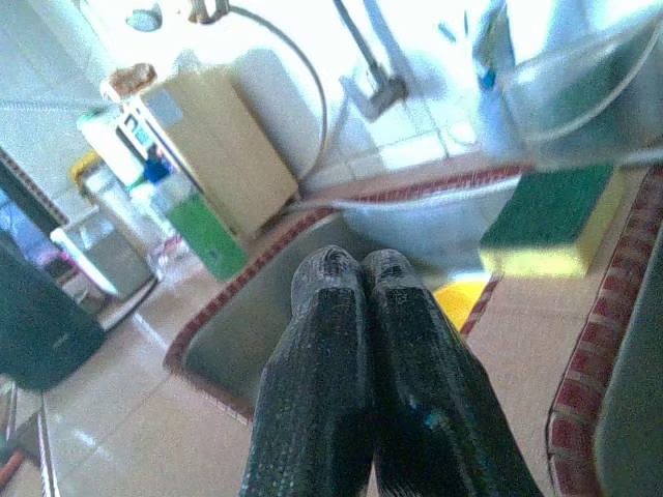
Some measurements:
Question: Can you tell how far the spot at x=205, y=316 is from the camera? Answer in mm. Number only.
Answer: 575

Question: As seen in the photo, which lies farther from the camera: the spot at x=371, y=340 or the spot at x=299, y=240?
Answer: spot at x=299, y=240

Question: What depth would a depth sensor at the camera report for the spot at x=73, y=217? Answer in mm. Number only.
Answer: 1095

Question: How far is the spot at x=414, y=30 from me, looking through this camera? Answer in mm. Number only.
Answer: 469

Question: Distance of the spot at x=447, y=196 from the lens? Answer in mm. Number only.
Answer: 467

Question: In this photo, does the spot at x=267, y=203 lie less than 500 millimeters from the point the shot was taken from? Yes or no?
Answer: No.

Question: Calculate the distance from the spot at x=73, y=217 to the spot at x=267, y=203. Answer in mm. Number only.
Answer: 687

